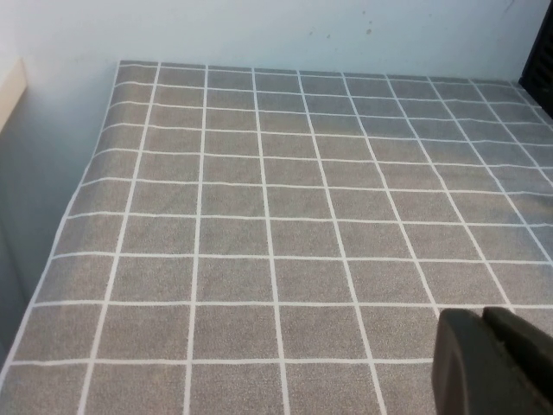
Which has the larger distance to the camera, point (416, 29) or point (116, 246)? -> point (416, 29)
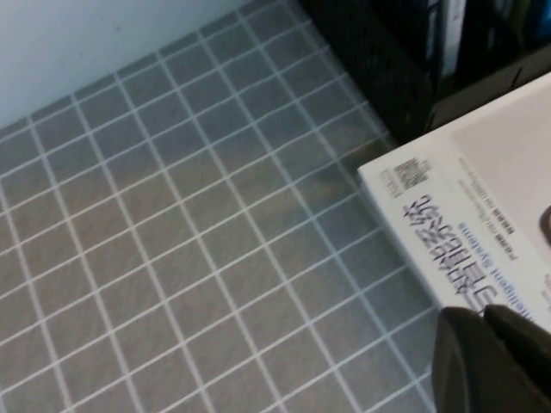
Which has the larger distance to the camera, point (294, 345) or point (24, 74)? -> point (24, 74)
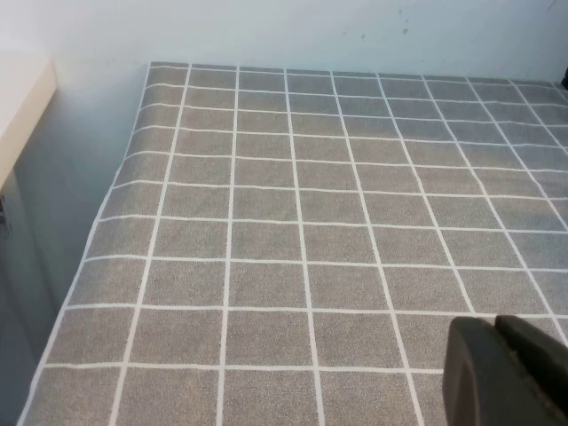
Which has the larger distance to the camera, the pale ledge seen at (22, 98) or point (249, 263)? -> the pale ledge seen at (22, 98)
